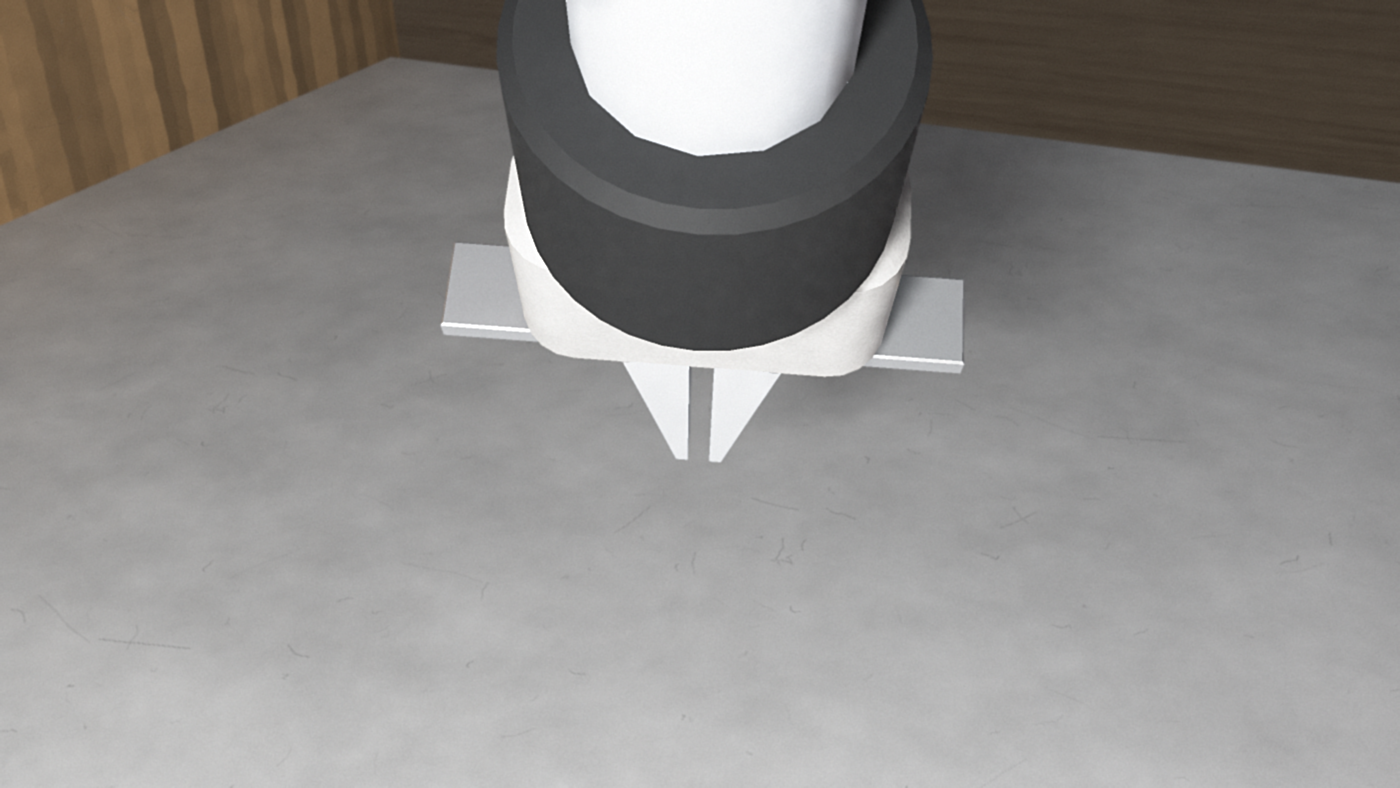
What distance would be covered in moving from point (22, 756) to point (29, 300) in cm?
41.7

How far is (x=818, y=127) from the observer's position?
24.7cm

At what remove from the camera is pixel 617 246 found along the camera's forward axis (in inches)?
10.02

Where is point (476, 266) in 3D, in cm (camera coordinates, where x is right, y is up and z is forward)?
(-5.2, 3.0, 35.2)

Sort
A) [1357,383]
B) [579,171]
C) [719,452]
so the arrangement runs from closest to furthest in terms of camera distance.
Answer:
[579,171]
[719,452]
[1357,383]

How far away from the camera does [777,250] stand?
251mm

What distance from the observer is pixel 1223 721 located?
522mm

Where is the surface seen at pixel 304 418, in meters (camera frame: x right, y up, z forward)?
(-0.194, -0.012, 0.737)

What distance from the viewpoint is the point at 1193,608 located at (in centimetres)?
57.8

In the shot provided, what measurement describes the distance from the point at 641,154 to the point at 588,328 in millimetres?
83

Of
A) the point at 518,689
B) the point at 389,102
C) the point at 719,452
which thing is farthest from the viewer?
the point at 389,102

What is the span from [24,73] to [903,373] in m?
0.614

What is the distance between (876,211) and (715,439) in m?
0.161

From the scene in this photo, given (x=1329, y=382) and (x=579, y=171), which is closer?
(x=579, y=171)

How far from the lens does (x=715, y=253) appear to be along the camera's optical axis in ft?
0.816

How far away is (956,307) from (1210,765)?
0.239 metres

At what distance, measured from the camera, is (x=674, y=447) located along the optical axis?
423mm

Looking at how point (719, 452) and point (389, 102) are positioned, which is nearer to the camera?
point (719, 452)

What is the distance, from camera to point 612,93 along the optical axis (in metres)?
0.241

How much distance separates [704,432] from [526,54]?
0.465 m

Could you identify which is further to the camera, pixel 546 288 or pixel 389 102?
pixel 389 102

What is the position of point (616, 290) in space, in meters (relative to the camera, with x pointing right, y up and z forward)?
(-0.015, 0.019, 0.271)

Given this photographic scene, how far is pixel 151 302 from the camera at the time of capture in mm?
865
